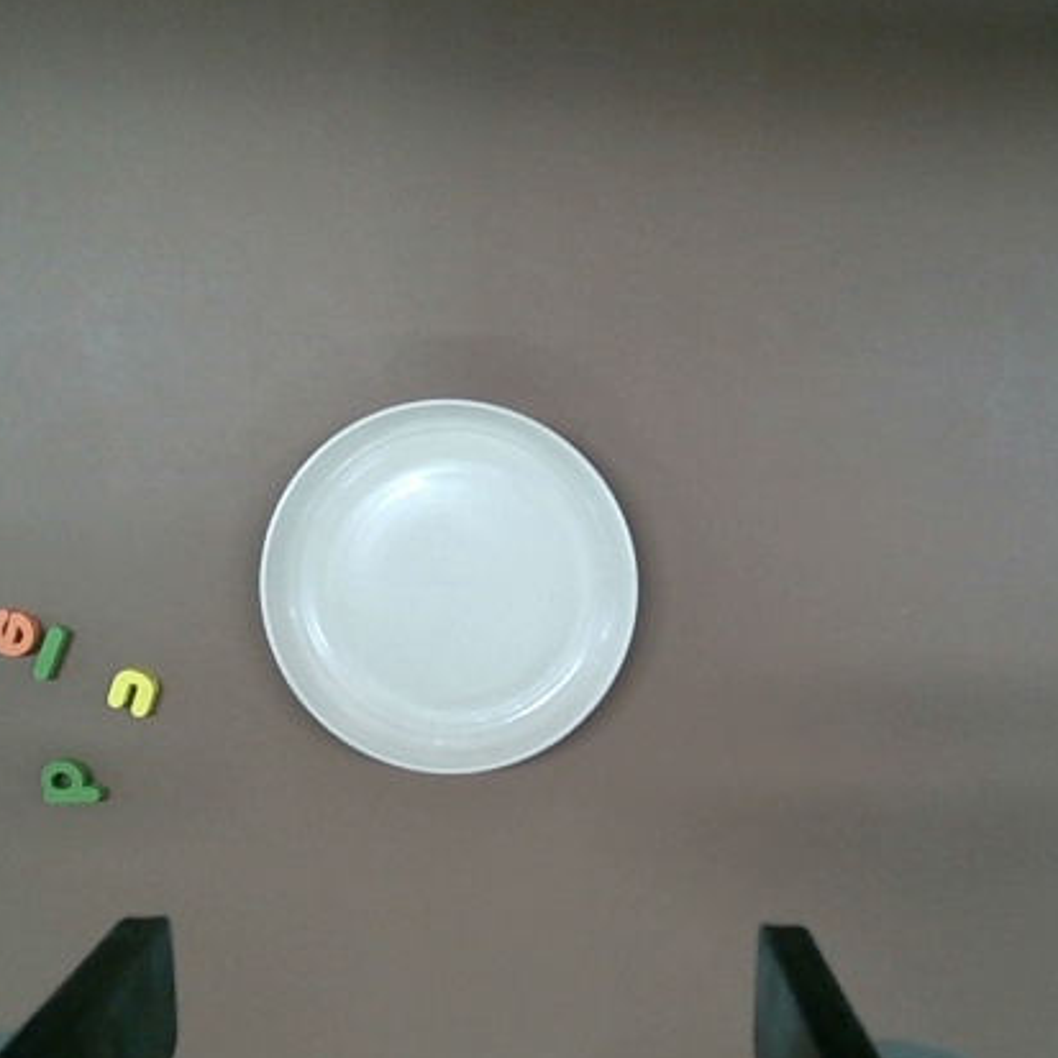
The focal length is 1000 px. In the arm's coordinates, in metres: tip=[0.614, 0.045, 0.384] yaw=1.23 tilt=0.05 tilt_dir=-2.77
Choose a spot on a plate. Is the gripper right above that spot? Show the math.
Plate: at (449, 554)
Spot straight below the gripper: (534, 639)
Error right in the image ≈ -0.046 m
Error up in the image ≈ 0.047 m
Image right, in the arm's axes = (cos(yaw), sin(yaw)) = (cos(1.23), sin(1.23)) = (0.334, 0.942)
Image up, in the arm's axes = (-sin(yaw), cos(yaw)) = (-0.942, 0.334)
Move = error right * image right + error up * image up = -0.046 * (0.334, 0.942) + 0.047 * (-0.942, 0.334) = (-0.060, -0.028) m
New position = tip + move = (0.614, 0.045) + (-0.060, -0.028) = (0.554, 0.017) m
Distance to move = sqrt((-0.060)^2 + (-0.028)^2) = 0.066 m
Lined up (within 0.02 m)? 0.066 >= 0.02, so no
